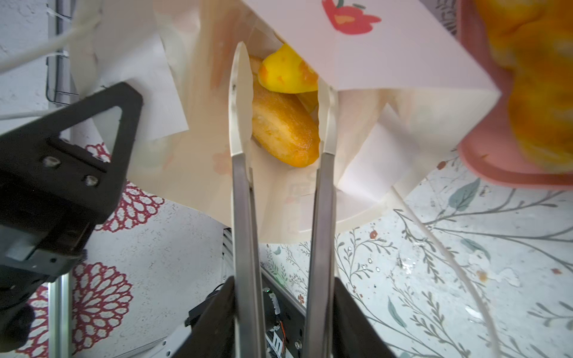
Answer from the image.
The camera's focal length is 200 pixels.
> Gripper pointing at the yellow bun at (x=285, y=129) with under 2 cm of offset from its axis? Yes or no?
No.
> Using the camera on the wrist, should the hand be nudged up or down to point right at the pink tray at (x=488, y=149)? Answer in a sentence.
The gripper should go up.
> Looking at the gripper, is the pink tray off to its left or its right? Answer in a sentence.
For the pink tray, it's right.
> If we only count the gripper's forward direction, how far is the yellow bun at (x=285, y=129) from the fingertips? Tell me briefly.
Something like 13.2 cm.
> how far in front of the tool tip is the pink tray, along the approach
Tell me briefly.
About 8.7 cm along the axis.
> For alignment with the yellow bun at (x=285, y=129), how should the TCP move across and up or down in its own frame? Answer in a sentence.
Move the gripper 0.3 cm to the right and 3.6 cm up.
